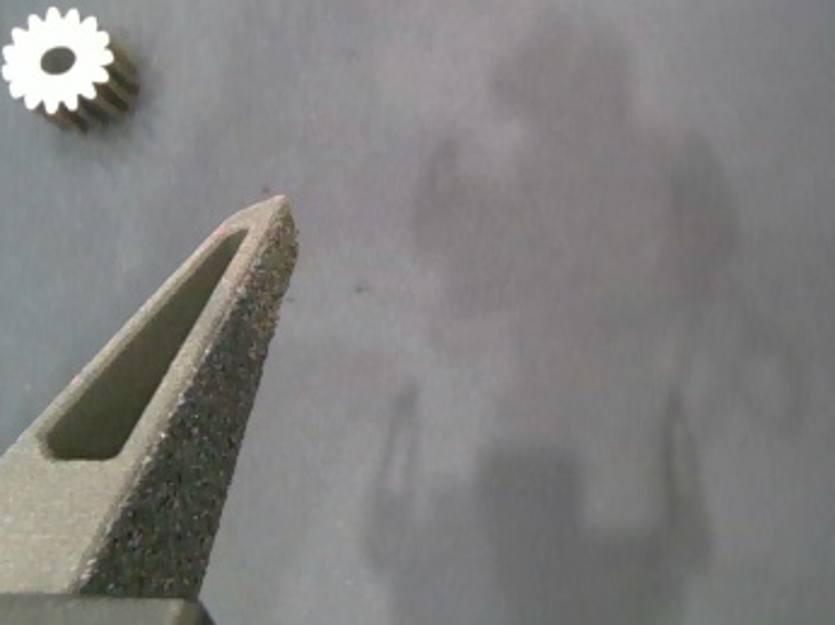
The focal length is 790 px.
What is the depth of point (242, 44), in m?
0.336
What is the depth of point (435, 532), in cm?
29.7
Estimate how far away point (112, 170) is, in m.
0.324
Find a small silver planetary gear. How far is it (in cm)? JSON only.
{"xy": [71, 76], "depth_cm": 30.2}
